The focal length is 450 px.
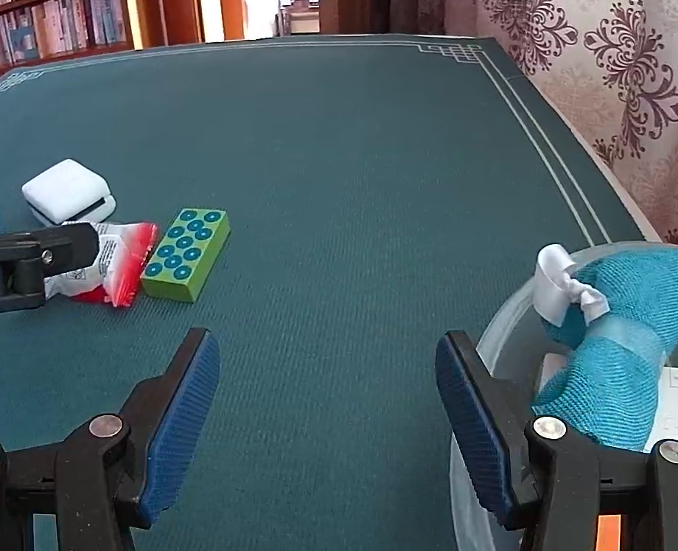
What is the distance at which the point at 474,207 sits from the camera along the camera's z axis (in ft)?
0.904

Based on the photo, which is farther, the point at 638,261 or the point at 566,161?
the point at 566,161

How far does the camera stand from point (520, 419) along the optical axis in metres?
0.084

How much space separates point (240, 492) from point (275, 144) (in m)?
0.259

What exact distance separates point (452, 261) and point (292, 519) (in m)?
0.155

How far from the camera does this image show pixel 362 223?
267 mm

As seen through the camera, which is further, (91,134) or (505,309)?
(91,134)

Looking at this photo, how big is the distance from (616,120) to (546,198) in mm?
246

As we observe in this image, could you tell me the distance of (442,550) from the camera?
13.7cm

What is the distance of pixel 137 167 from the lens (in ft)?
1.049

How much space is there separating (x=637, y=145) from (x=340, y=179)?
22.0 cm

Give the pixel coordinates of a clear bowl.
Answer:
(501,331)

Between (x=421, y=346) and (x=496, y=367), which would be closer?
(x=496, y=367)

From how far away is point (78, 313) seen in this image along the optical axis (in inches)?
8.50

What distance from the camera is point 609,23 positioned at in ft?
1.161

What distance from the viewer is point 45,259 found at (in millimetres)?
140

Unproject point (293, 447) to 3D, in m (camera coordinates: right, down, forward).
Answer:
(-0.017, 0.068, 0.170)

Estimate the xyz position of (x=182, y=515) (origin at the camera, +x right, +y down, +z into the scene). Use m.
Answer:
(-0.057, 0.092, 0.147)
